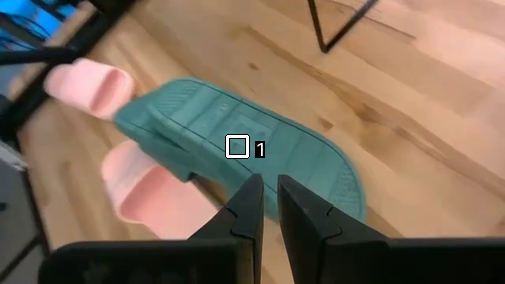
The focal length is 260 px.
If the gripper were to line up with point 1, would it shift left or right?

From what I can see, left.

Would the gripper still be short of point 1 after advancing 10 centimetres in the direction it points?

yes

